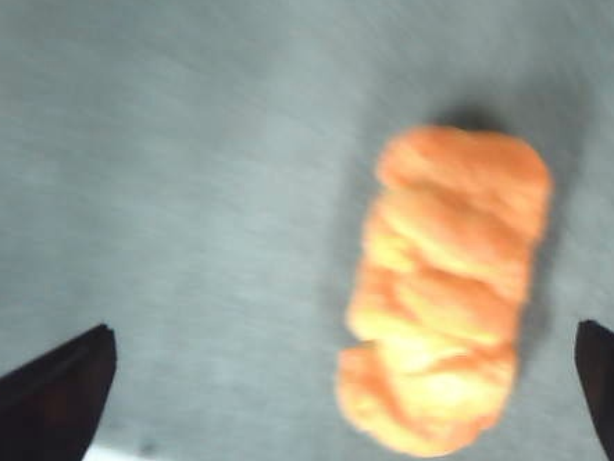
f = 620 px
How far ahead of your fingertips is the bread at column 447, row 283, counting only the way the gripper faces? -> About 7.8 centimetres along the axis.
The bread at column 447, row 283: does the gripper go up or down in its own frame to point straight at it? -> Move the gripper down.
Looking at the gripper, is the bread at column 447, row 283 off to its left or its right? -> Confirmed: right.
